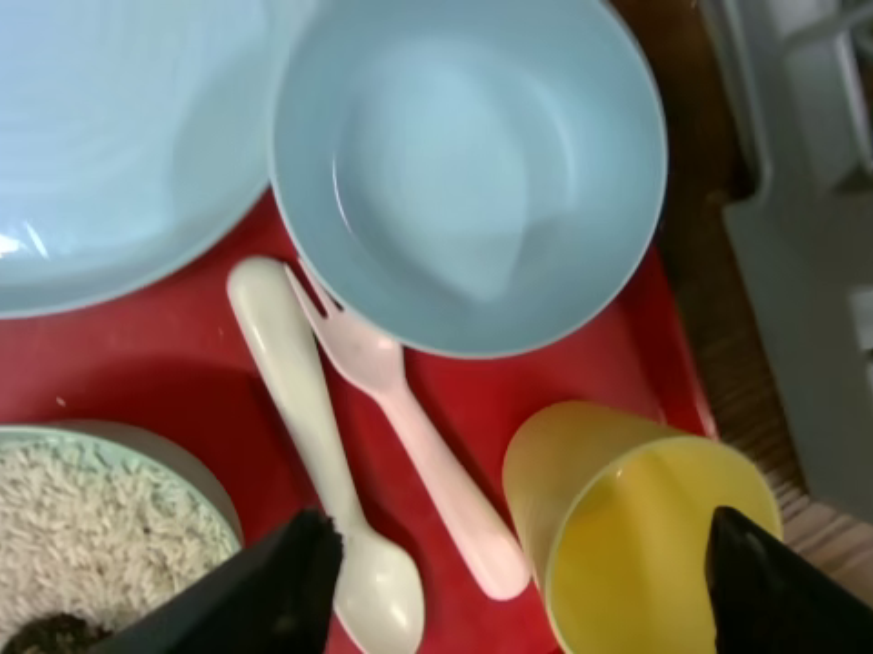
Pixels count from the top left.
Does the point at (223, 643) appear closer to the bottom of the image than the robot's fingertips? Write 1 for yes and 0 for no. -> 1
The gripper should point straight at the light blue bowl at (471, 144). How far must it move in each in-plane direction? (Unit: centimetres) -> 1.8 centimeters left and 3.9 centimeters up
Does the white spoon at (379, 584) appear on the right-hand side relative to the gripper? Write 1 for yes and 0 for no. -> 0
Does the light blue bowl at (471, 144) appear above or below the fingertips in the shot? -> above
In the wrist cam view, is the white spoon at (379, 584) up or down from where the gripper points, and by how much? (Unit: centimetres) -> 10.7 centimeters down
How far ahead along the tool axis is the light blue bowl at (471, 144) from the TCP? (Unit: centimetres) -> 14.8 centimeters
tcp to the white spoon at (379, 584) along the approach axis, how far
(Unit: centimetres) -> 8.2 centimeters
